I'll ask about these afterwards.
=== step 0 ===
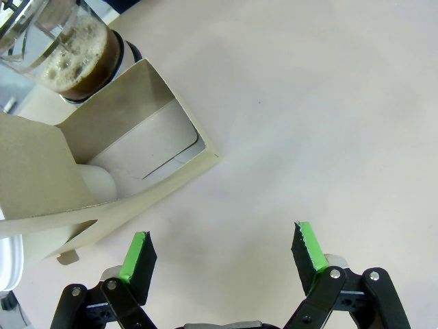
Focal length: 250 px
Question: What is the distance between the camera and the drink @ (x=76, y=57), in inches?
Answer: Relative to the camera, the drink @ (x=76, y=57) sits at a depth of 6.8 inches.

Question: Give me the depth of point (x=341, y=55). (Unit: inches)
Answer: The depth at point (x=341, y=55) is 9.2 inches.

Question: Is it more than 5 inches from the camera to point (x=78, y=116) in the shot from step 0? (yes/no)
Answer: Yes.

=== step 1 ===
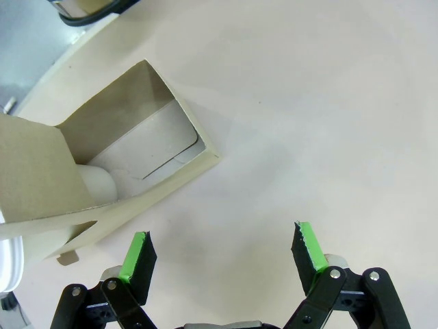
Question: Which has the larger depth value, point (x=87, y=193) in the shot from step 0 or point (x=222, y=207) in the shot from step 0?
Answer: Between point (x=87, y=193) in the shot from step 0 and point (x=222, y=207) in the shot from step 0, the one lying at greater depth is point (x=222, y=207) in the shot from step 0.

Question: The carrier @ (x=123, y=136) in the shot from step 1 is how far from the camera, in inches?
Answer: In camera coordinates, the carrier @ (x=123, y=136) in the shot from step 1 has a depth of 10.2 inches.

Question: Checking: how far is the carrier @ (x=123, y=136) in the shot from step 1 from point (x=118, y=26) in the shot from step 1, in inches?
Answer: The distance from the carrier @ (x=123, y=136) in the shot from step 1 to point (x=118, y=26) in the shot from step 1 is 6.2 inches.

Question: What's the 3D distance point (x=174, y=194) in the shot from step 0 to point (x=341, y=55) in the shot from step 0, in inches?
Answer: distance from point (x=174, y=194) in the shot from step 0 to point (x=341, y=55) in the shot from step 0 is roughly 9.4 inches

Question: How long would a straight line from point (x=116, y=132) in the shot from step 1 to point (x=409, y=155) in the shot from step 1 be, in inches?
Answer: From point (x=116, y=132) in the shot from step 1 to point (x=409, y=155) in the shot from step 1 it is 12.5 inches.

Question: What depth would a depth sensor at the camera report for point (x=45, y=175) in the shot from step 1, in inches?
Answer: The distance between the camera and point (x=45, y=175) in the shot from step 1 comes out to 4.9 inches.

